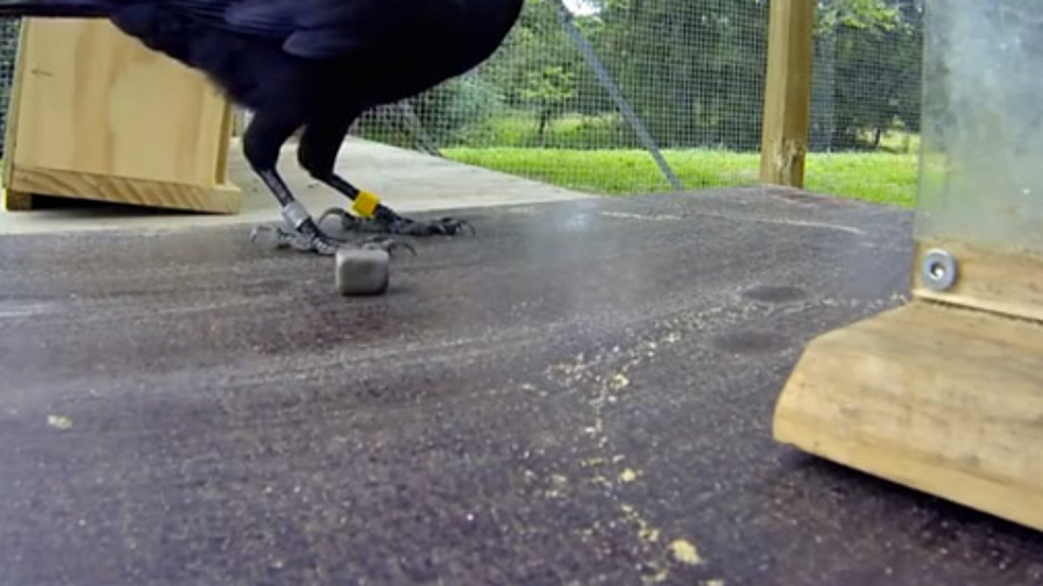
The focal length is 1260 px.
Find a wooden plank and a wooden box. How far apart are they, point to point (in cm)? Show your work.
Wooden plank: pixel (129, 190), depth ≈ 84.1 cm
Wooden box: pixel (110, 110), depth ≈ 83.8 cm
Difference across the image ≈ 5.5 cm
Depth difference = 84.1 − 83.8 = 0.3 cm
Distance = √(difference across the image² + depth difference²) = √(5.5² + 0.3²) = 5.5 cm
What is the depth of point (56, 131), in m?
0.829
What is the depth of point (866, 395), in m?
0.360
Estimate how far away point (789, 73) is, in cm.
112.7
